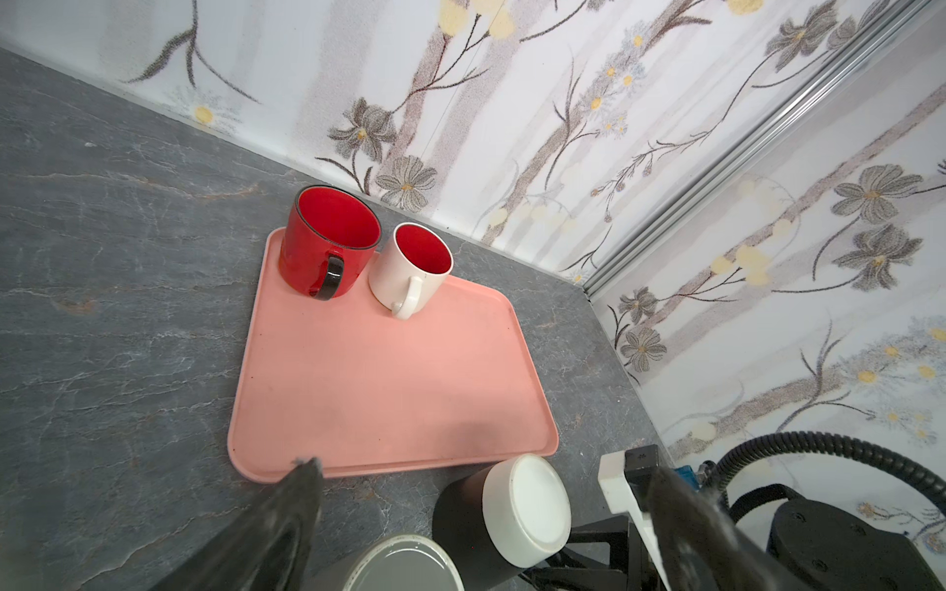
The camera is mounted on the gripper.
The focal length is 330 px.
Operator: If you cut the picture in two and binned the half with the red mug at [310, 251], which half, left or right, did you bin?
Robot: left
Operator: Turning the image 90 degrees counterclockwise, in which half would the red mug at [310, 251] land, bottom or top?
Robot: bottom
